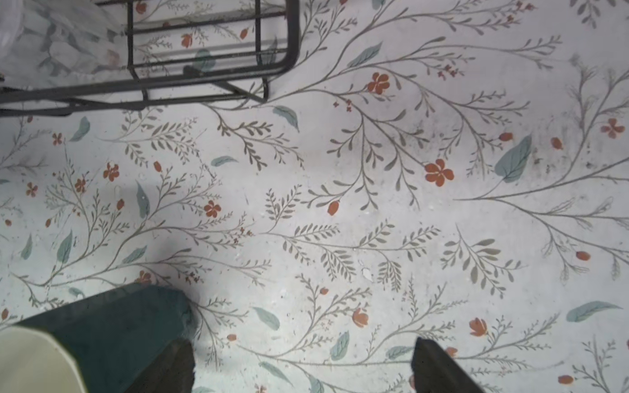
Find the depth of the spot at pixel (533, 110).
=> 21.0 centimeters
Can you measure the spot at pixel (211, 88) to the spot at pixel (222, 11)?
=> 6.1 centimeters
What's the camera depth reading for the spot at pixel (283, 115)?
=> 24.0 centimeters
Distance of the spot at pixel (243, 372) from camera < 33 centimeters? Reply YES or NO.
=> YES
